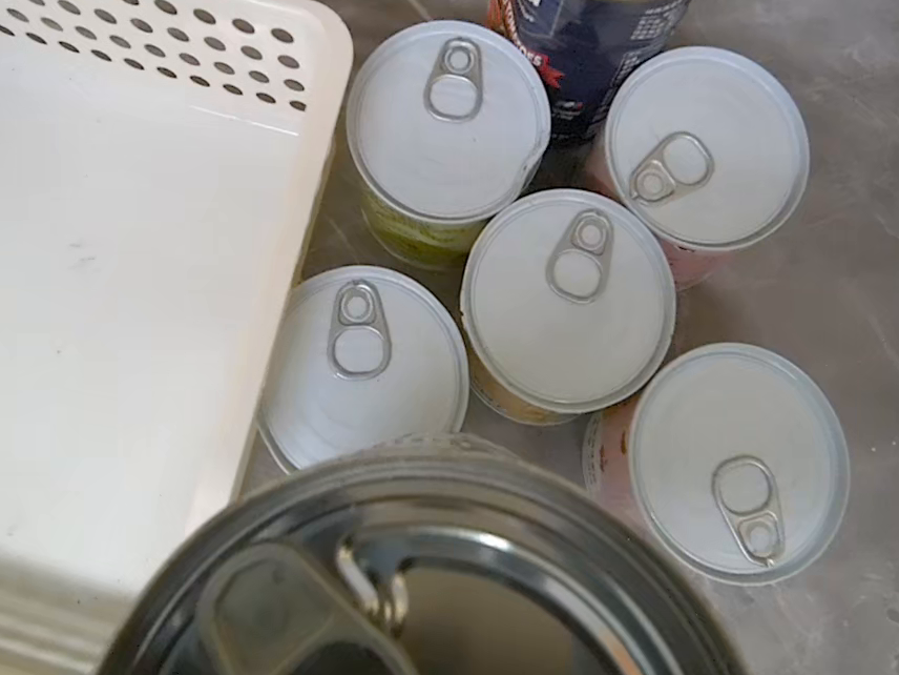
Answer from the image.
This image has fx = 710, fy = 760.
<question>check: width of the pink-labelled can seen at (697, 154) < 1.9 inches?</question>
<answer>Nope</answer>
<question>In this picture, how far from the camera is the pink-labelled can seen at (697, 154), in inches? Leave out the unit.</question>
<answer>10.3</answer>
